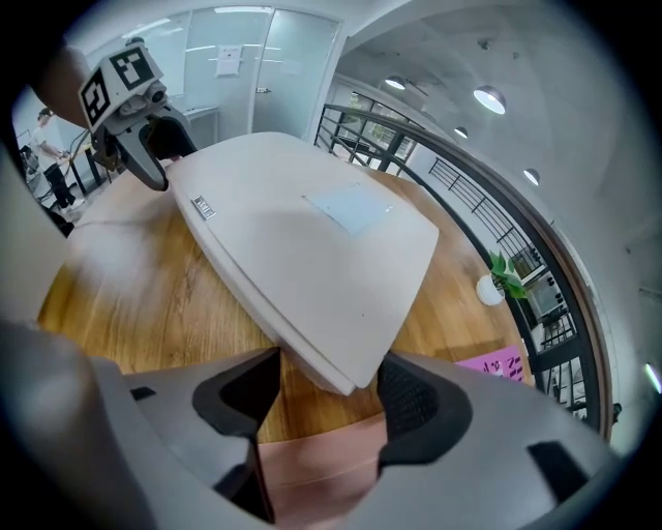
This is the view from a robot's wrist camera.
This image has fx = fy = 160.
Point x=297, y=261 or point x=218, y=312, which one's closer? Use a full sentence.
Between point x=218, y=312 and point x=297, y=261, the one more in the foreground is point x=297, y=261.
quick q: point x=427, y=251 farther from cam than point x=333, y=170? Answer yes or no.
no
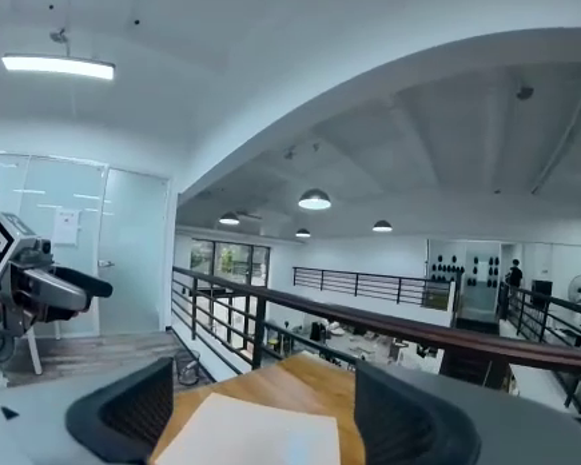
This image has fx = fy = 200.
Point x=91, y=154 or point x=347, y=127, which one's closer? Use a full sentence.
Between point x=347, y=127 and point x=91, y=154, the one more in the foreground is point x=91, y=154.
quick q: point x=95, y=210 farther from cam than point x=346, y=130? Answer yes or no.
no
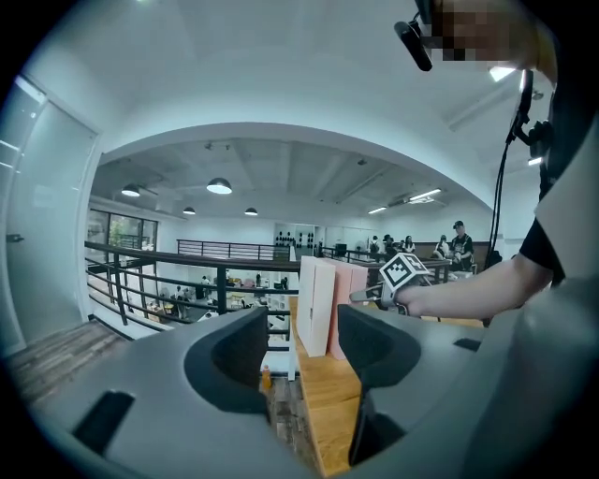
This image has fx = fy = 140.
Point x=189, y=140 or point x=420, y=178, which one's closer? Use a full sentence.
Between point x=420, y=178 and point x=189, y=140, the one more in the foreground is point x=189, y=140.
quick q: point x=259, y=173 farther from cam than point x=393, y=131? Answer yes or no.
yes
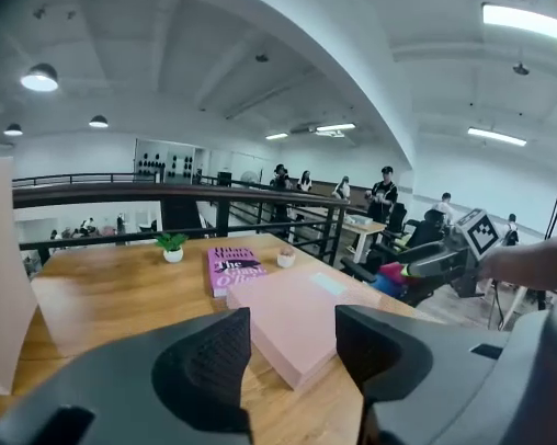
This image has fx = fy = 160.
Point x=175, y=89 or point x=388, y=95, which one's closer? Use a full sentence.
Between point x=388, y=95 and point x=175, y=89, the one more in the foreground is point x=388, y=95.
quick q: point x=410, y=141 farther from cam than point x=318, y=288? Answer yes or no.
yes
